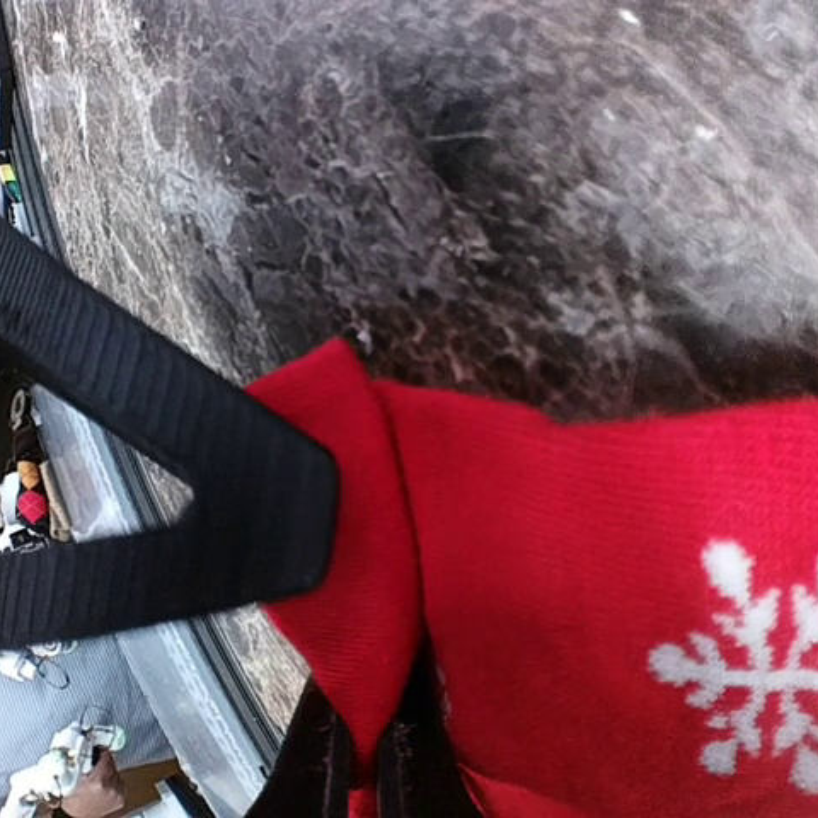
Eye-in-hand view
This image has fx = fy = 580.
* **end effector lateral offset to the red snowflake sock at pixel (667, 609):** right 24 mm
